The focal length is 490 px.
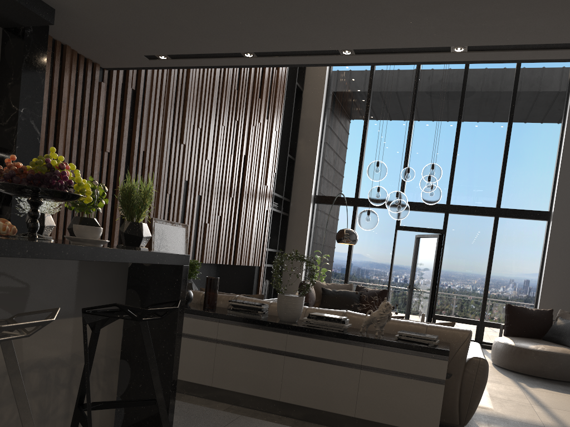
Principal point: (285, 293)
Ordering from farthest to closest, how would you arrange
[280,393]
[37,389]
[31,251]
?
[280,393] → [37,389] → [31,251]

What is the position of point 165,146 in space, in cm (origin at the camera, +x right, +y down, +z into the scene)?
(-128, -156, 520)

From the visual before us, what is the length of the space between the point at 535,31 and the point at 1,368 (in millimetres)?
3208

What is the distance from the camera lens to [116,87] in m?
4.41

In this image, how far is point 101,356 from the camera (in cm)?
223

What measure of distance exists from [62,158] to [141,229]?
0.41 m

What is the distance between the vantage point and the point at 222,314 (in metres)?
3.81

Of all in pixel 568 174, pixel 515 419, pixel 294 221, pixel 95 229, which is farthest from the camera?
pixel 294 221

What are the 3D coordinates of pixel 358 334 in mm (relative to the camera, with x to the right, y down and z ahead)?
(527, 304, 3507)

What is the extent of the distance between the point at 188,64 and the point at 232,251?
3.41 meters

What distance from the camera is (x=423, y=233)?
2594cm

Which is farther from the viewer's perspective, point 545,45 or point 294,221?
point 294,221

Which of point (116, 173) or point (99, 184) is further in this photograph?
point (116, 173)

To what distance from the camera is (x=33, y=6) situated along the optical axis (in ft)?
10.0

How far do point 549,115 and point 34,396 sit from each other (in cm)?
930

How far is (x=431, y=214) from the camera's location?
916 cm

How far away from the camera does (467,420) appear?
146 inches

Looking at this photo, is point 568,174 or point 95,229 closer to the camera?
point 95,229

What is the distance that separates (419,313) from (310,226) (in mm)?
2761

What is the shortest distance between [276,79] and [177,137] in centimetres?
317

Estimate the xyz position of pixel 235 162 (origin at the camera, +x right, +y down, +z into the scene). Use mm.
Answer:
(-690, -1832, 6823)

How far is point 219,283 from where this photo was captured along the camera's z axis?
7897mm

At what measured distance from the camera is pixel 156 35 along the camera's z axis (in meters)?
3.44
